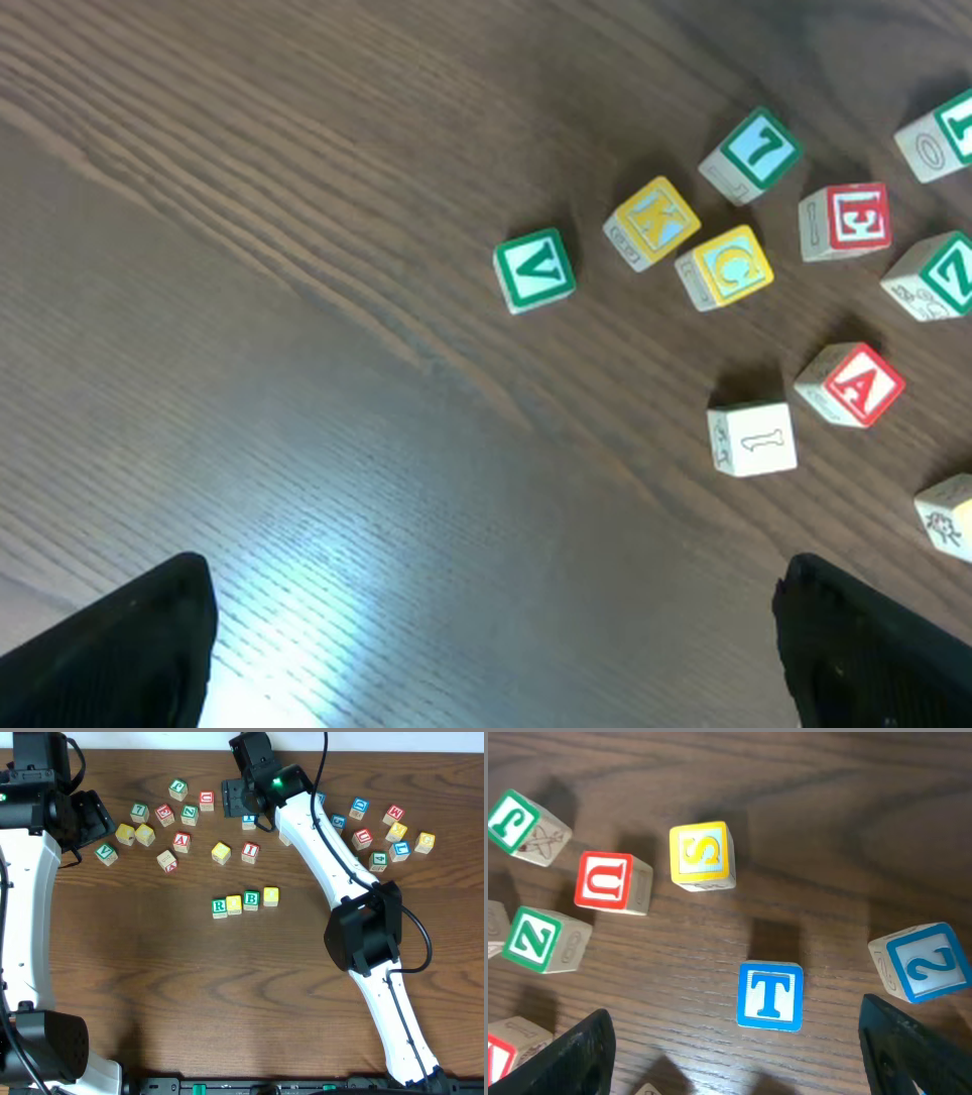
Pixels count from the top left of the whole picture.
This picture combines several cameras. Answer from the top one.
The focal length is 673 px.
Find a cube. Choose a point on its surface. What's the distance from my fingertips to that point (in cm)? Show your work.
Where the fingertips would meet: pixel (483, 594), depth: about 9.5 cm
Cube: pixel (853, 382), depth: about 30.6 cm
Forward = object depth - fingertip depth = 30.6 - 9.5 = 21.1 cm
Right of the fingertips: about 16.8 cm
Down from the fingertips: about -2.3 cm
Total distance = sqrt(forward^2 + right^2 + down^2) = sqrt(21.1^2 + 16.8^2 + (-2.3)^2) = 27.1 cm
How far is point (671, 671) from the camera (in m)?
0.33
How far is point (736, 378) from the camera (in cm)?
33.5
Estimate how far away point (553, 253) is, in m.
0.30
